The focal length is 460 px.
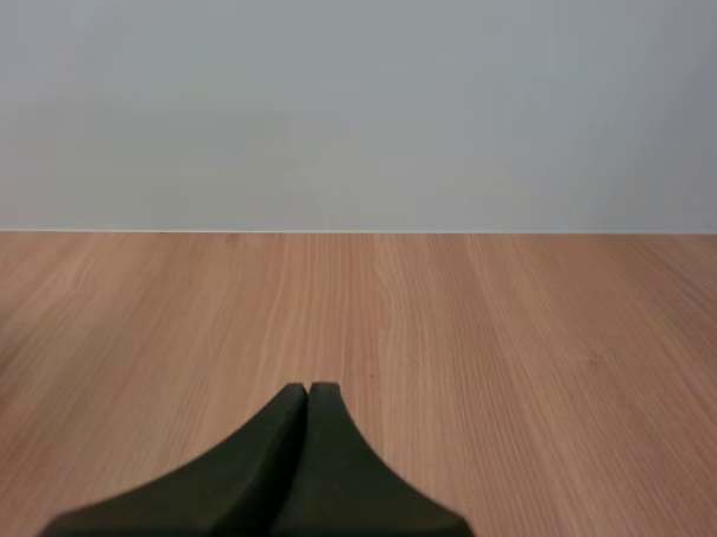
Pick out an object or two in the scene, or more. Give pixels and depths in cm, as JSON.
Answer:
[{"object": "table", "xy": [514, 331], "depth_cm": 32.3}]

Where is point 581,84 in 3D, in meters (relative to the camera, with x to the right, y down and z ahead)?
(0.174, -0.144, 0.357)

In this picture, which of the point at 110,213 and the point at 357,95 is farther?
the point at 110,213

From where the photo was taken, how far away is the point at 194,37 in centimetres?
33.8

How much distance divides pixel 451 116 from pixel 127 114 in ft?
0.858

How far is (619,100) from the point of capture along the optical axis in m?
0.364

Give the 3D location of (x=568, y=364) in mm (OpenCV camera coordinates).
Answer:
(137, 63, 297)

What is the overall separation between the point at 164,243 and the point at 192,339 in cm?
14.0

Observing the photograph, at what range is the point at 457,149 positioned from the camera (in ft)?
1.276

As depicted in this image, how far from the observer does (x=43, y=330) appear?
323 millimetres

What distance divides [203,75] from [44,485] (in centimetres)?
28.9

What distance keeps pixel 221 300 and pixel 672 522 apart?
0.305 m

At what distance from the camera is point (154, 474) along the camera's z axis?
0.233 metres

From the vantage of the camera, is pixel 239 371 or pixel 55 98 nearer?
pixel 239 371

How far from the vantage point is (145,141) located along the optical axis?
15.17 inches

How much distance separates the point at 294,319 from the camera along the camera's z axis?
1.095 feet

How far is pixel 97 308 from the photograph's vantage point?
34.3cm

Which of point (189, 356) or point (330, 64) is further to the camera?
point (330, 64)
